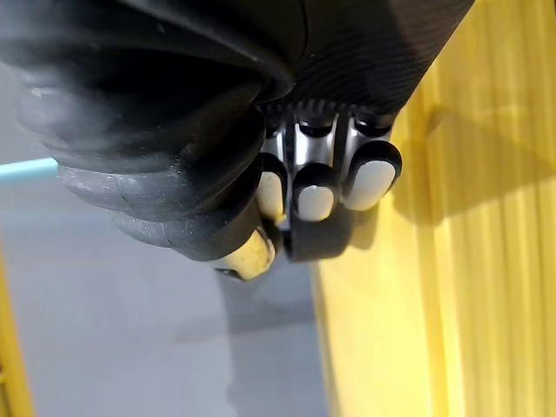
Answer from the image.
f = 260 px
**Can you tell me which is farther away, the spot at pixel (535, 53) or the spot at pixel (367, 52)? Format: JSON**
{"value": "spot at pixel (535, 53)"}

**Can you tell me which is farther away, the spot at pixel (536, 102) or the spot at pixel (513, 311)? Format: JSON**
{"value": "spot at pixel (513, 311)"}

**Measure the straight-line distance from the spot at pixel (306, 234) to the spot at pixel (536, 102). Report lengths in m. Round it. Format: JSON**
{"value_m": 0.13}

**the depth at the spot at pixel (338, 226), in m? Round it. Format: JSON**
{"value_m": 0.15}

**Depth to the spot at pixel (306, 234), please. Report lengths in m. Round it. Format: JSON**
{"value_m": 0.15}

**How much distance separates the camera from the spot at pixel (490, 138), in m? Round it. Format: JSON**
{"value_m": 0.14}

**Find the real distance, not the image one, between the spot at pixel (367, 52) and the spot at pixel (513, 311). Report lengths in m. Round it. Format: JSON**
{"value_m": 0.16}

